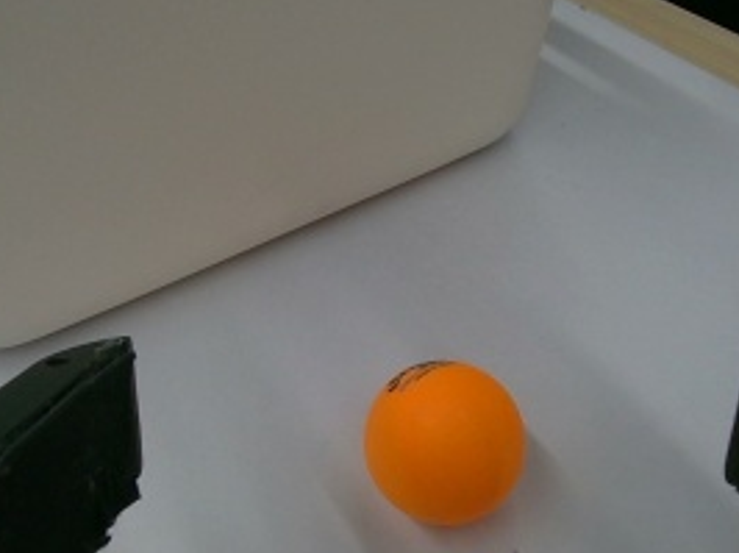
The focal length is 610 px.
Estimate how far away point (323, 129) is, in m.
0.19
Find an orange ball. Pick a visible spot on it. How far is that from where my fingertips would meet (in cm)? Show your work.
Where the fingertips would meet: at (419, 346), depth ≈ 11.2 cm
Orange ball: at (443, 432), depth ≈ 13.7 cm
Forward = object depth - fingertip depth = 13.7 - 11.2 = 2.5 cm
Right of the fingertips ≈ 0.7 cm
Down from the fingertips ≈ 2.1 cm
Distance = √(forward² + right² + down²) = √(2.5² + 0.7² + 2.1²) = 3.3 cm
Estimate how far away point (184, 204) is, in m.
0.18
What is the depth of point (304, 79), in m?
0.17
